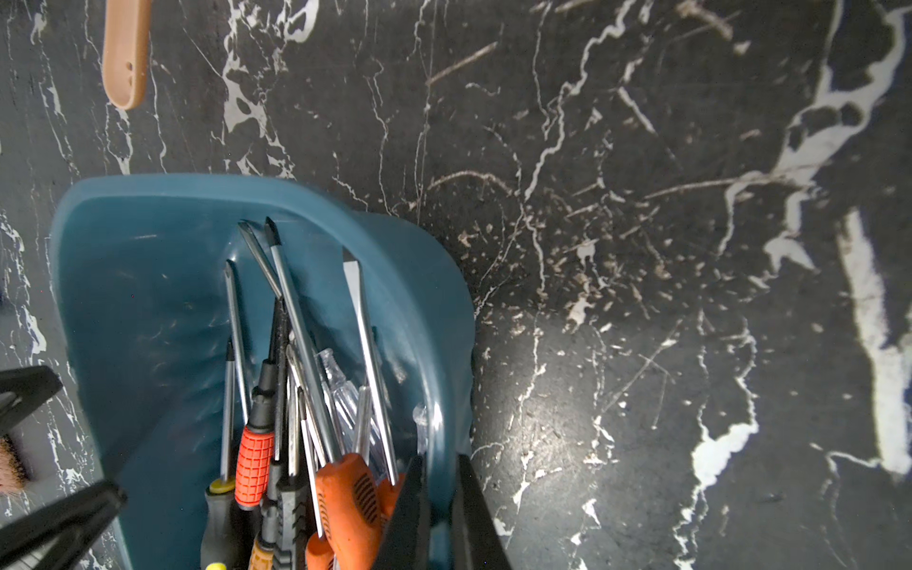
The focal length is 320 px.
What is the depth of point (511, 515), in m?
0.153
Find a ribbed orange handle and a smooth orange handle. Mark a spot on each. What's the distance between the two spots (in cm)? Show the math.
Ribbed orange handle: at (254, 454), depth ≈ 15.0 cm
Smooth orange handle: at (346, 493), depth ≈ 11.6 cm
Difference in the image plane ≈ 5.4 cm
Depth difference = 15.0 - 11.6 = 3.4 cm
Straight-line distance = √(difference in the image plane² + depth difference²) = √(5.4² + 3.4²) = 6.4 cm
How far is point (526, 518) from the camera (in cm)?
15.0
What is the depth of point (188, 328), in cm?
16.3
